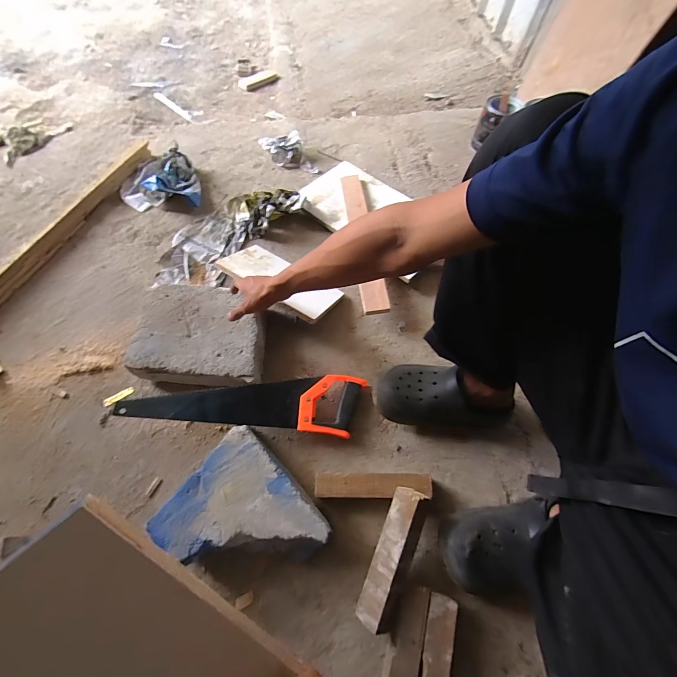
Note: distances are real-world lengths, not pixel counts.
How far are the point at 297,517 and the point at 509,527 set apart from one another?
1.065ft

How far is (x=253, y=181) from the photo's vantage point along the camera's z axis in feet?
3.038

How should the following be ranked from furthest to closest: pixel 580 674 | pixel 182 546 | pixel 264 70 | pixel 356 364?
pixel 264 70, pixel 356 364, pixel 182 546, pixel 580 674

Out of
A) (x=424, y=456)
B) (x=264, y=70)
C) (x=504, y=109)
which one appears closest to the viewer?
(x=424, y=456)

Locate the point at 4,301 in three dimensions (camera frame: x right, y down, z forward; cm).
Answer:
(-75.6, -8.4, 71.2)

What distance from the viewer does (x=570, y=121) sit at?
223 millimetres

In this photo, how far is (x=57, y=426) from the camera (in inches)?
23.97

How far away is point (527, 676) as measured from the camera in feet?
1.501

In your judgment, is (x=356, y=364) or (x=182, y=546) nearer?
(x=182, y=546)

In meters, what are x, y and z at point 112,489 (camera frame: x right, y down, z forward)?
(-0.402, 0.268, 0.559)

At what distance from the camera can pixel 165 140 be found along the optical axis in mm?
979

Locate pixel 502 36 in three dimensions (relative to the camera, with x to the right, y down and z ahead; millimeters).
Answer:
(772, -1419, 1480)

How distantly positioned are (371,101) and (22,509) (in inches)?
60.70

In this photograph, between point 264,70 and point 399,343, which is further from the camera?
point 264,70

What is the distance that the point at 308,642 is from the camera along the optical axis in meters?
0.470

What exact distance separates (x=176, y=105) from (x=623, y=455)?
1548mm

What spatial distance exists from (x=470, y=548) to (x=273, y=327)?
532 millimetres

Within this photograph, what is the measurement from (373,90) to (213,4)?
102.4 cm

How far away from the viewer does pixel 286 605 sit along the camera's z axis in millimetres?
490

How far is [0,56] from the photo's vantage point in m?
1.235

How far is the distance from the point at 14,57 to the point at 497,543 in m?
2.224

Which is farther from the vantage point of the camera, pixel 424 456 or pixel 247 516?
pixel 424 456

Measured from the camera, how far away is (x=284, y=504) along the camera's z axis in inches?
19.33
